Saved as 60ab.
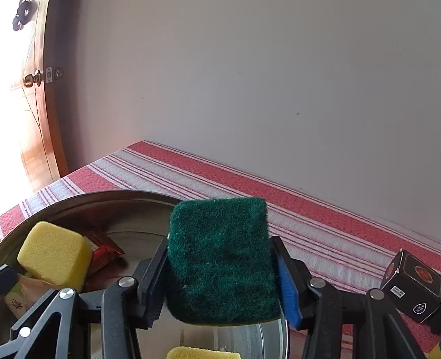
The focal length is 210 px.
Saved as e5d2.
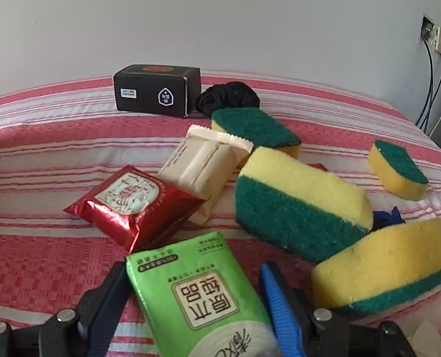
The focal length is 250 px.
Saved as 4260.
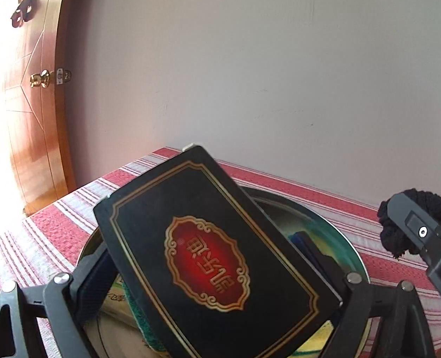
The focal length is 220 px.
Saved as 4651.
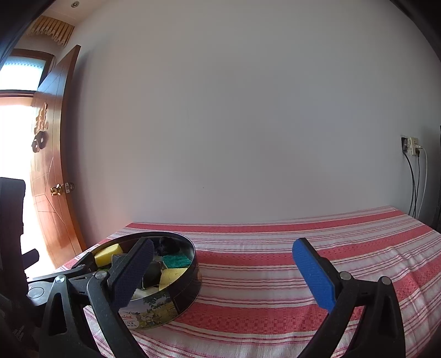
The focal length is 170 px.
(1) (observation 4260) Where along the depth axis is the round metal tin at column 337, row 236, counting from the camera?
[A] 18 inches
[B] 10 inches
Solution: [B]
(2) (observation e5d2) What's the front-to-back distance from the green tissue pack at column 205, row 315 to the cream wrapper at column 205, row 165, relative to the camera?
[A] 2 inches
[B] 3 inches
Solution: [B]
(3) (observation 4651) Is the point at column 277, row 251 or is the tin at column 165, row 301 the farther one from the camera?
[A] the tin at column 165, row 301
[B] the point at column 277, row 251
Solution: [B]
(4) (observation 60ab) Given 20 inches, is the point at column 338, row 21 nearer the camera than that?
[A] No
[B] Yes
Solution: [B]
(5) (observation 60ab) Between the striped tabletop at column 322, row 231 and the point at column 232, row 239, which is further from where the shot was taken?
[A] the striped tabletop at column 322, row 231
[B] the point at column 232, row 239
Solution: [A]
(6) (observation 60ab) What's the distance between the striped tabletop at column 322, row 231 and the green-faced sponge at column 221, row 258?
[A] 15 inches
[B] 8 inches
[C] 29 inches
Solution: [B]
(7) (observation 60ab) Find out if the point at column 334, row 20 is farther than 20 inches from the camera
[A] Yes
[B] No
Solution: [B]
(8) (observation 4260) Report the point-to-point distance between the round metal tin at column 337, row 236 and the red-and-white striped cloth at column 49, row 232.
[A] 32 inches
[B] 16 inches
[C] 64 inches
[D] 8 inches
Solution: [B]
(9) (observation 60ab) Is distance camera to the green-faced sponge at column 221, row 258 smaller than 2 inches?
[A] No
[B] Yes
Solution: [A]
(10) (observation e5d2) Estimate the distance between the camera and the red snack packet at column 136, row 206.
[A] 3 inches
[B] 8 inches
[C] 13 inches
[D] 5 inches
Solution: [D]
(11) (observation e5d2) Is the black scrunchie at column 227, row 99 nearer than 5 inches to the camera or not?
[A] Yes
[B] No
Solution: [B]
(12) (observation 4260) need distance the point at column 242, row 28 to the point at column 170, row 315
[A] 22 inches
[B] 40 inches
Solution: [A]
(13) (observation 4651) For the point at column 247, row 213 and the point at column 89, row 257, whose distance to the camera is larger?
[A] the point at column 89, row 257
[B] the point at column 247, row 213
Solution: [B]
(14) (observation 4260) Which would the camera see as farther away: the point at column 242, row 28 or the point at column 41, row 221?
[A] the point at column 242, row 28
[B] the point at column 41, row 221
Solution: [A]
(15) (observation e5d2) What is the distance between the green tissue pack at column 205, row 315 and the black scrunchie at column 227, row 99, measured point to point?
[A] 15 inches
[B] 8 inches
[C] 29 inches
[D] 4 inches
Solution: [B]
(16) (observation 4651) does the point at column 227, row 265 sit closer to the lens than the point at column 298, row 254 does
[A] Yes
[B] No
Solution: [B]
